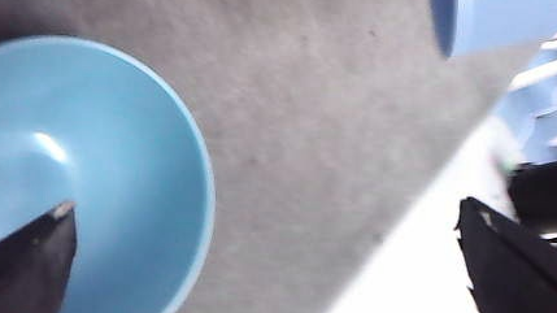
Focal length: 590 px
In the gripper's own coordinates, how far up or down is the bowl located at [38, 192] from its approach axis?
down: 65mm

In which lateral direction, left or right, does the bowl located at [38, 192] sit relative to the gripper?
left

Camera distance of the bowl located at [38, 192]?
255mm

